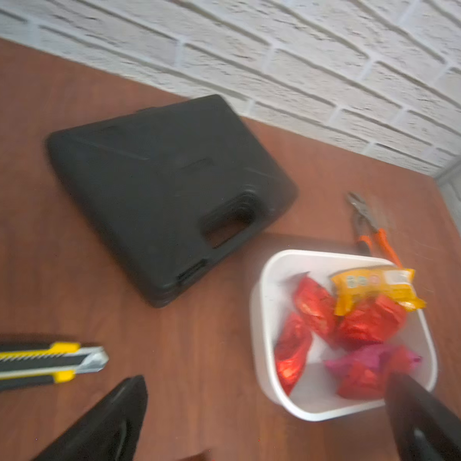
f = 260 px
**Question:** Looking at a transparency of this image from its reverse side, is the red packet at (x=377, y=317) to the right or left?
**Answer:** left

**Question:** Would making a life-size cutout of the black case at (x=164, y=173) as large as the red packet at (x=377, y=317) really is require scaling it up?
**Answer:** no

